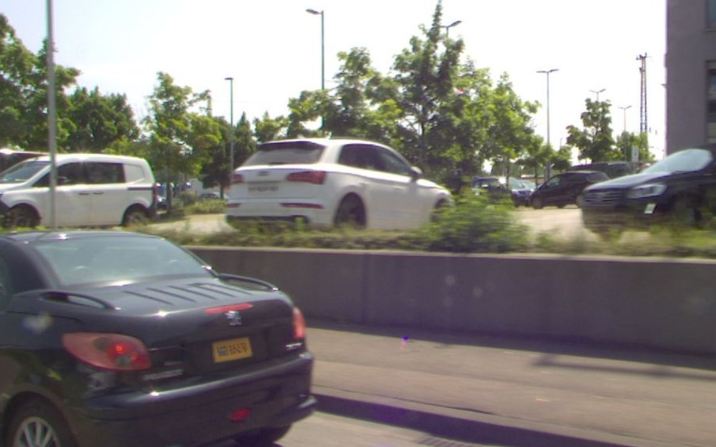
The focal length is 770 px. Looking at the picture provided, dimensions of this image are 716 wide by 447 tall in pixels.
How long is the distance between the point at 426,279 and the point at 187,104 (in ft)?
102

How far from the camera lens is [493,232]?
8.36 m

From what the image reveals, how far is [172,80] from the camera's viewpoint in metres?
36.7

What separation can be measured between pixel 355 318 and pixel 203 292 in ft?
15.1

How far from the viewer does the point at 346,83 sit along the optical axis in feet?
83.7

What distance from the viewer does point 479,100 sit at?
27199 mm

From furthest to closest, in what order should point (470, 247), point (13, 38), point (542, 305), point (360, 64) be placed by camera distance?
point (13, 38) > point (360, 64) > point (470, 247) > point (542, 305)

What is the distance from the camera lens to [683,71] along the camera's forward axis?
16505mm

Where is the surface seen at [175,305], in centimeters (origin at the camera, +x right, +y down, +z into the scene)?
(-90, 39, 395)

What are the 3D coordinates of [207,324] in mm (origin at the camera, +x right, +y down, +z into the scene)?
(-698, 454, 3706)

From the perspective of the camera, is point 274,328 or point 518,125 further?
point 518,125

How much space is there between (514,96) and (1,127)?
2169 centimetres

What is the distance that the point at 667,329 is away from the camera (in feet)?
22.4

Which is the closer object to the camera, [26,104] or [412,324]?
[412,324]

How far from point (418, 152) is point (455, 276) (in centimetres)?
1951

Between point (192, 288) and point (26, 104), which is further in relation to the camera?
point (26, 104)

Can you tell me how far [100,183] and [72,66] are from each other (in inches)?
566

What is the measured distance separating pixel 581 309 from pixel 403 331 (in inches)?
78.0

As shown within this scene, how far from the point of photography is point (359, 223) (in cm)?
1010

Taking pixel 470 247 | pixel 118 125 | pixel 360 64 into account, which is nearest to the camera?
pixel 470 247

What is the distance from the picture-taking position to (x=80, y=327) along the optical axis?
3879mm

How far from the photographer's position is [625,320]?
704 cm

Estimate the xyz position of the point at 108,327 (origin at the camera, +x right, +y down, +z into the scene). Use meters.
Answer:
(-1.14, 0.46, 3.67)
